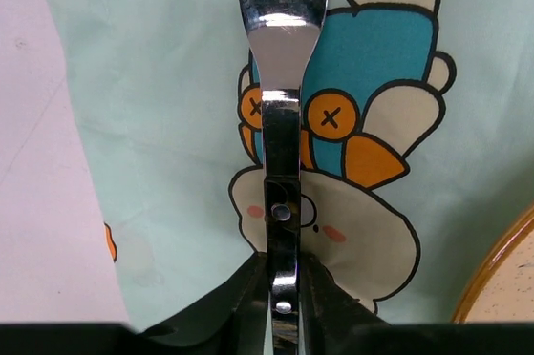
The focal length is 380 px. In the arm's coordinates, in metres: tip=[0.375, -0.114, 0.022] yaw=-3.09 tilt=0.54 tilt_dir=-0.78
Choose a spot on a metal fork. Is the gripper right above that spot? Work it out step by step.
Metal fork: pixel (283, 15)
Going straight down, the gripper lands at: (283, 259)
Error right in the picture ~ 0.008 m
Error up in the picture ~ 0.087 m
Picture right, in the arm's axes = (cos(yaw), sin(yaw)) = (cos(-3.09), sin(-3.09)) = (-0.999, -0.052)
Picture up, in the arm's axes = (-sin(yaw), cos(yaw)) = (0.052, -0.999)
Move = error right * picture right + error up * picture up = 0.008 * (-0.999, -0.052) + 0.087 * (0.052, -0.999) = (-0.003, -0.087) m
Target = tip + move = (0.375, -0.114) + (-0.003, -0.087) = (0.372, -0.201) m
Distance to move = sqrt((-0.003)**2 + (-0.087)**2) = 0.087 m
Lined up (within 0.02 m)? 0.087 >= 0.02, so no
